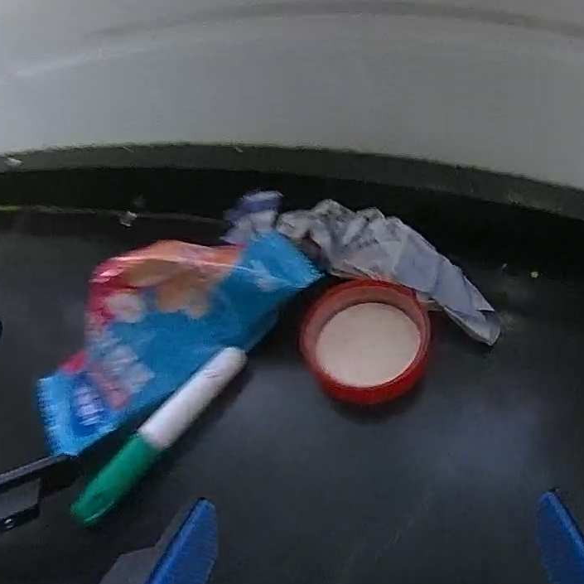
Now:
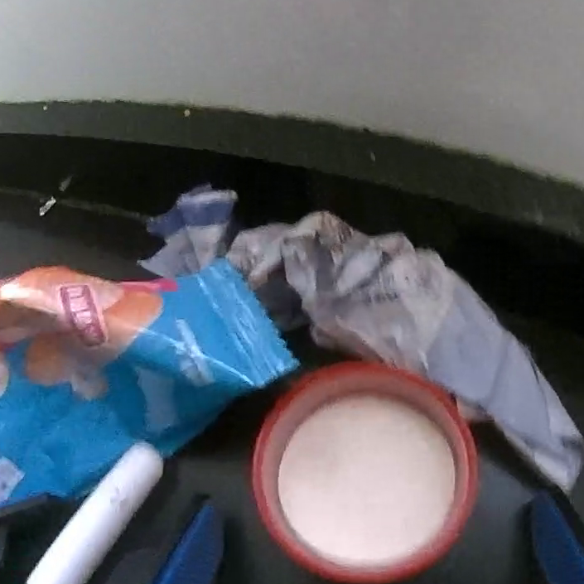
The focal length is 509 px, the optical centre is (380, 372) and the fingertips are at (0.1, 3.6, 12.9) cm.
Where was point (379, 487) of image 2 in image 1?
[375, 347]
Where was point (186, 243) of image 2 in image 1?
[250, 223]
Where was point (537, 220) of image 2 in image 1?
[456, 190]
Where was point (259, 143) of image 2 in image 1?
[287, 164]
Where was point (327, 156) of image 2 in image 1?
[330, 168]
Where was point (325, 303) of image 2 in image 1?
[336, 251]
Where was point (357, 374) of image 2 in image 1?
[358, 288]
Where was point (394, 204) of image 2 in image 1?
[374, 192]
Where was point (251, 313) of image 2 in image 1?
[295, 257]
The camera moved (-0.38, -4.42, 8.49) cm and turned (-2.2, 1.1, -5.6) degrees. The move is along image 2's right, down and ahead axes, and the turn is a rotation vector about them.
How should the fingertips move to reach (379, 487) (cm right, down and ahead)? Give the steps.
In image 1: (375, 347)
Lens distortion: small
Without the rotation = (375, 347) rotated by (2.2, -1.1, 5.6) degrees = (369, 327)
Parallax in y = 327 − 487 = -160 px
Pixels from centre = 327 − 372 = -45 px
Depth = (focal length × move down − pixels from centre × move ahead) ÷ parallax = (509 × (-4.42) − (-45) × 8.49) ÷ (-160) = (-2249.78 − (-382.05)) ÷ (-160) = -1867.73 ÷ (-160) = 11.7 cm
Right of the camera = (x − centre x) × depth ÷ focal length = (379 − 380) × 11.7 ÷ 509 = 0.0 cm
Down from the camera = (y − centre y) × depth ÷ focal length = (487 − 372) × 11.7 ÷ 509 = 2.6 cm
Offset = (right, down, depth) − fingertips = (0.0, 2.6, 11.7) − (0.1, 3.6, 12.9) = (-0.1, -1.0, -1.2) cm
Between the fingers? maybe
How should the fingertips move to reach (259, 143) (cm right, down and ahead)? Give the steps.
In image 1: (287, 164)
Lens distortion: too large to triangulate
Estimated depth ≈ 12.5 cm
Right of the camera ≈ -3.3 cm
Down from the camera ≈ -6.2 cm
Offset = (right, down, depth) − fingertips = (-3.3, -6.2, 12.5) − (0.1, 3.6, 12.9) = (-3.4, -9.8, -0.4) cm
Between the fingers? no
